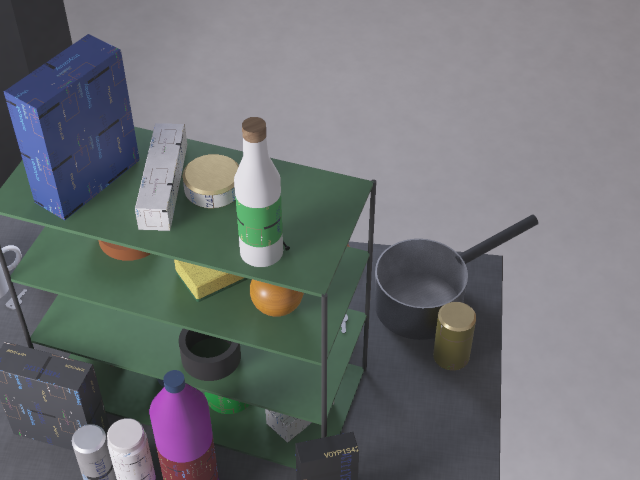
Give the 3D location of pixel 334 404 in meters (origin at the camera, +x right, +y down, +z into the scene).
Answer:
(0.025, 0.288, 1.861)

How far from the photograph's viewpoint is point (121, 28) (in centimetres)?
402.9

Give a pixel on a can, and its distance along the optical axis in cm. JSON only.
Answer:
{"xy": [210, 181], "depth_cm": 152.3}

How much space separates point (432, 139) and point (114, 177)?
215.6cm

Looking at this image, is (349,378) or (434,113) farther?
(434,113)

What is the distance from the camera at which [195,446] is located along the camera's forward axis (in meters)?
1.59

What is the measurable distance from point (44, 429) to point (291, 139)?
6.460ft

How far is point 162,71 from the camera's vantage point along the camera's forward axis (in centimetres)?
385.2

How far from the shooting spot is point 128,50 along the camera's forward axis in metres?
3.94

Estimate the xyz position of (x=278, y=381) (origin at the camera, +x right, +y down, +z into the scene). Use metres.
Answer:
(-0.067, 0.227, 1.705)

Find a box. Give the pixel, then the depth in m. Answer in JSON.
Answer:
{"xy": [74, 125], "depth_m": 1.443}

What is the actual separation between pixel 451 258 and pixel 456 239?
1294 millimetres

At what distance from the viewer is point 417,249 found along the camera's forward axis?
6.647 ft

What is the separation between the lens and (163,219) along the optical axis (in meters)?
1.49

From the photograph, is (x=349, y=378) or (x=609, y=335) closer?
(x=349, y=378)

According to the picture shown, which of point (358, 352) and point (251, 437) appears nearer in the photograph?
point (251, 437)

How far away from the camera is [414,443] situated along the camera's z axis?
1814 millimetres

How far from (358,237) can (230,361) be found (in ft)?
5.35

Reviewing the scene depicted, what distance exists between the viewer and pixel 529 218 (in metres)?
2.00
